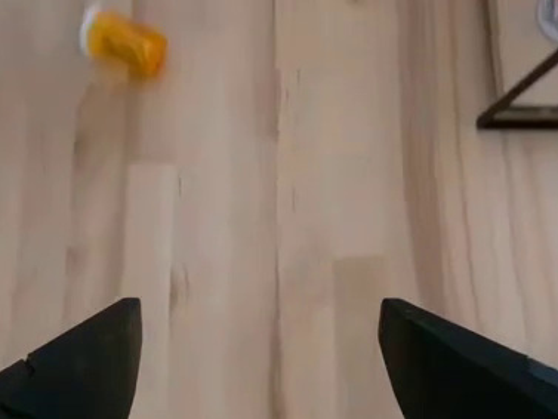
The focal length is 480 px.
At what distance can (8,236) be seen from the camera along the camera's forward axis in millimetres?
400

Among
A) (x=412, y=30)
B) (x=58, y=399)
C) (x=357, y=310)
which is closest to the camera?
(x=58, y=399)

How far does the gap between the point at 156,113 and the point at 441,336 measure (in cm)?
39.4

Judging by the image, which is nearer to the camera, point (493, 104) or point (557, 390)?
point (557, 390)

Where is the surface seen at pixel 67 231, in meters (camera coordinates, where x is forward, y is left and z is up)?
(0.405, 0.187, -0.019)

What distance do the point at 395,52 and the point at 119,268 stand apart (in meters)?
0.321

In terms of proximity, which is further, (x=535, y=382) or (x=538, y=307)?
(x=538, y=307)

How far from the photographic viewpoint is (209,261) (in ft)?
1.344

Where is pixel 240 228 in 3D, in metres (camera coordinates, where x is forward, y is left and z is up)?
(0.419, 0.035, -0.017)

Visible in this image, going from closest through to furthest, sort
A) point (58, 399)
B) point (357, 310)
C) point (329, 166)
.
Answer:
1. point (58, 399)
2. point (357, 310)
3. point (329, 166)

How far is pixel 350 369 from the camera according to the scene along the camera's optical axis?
0.399 meters

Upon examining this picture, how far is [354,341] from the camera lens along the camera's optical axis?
0.405 m

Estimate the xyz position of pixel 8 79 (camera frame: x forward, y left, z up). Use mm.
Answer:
(434, 257, 124)

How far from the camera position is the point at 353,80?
0.460 m

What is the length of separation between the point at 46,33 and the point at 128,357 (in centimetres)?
45.5

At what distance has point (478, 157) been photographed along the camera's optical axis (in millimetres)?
451

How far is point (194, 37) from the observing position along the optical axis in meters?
0.458

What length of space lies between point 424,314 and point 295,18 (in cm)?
42.2

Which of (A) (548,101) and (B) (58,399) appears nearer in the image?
(B) (58,399)

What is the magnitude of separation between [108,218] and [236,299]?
133mm

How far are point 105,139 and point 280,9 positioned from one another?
20.8 cm

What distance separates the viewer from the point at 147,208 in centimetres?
41.6

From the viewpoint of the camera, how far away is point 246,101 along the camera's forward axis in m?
0.447
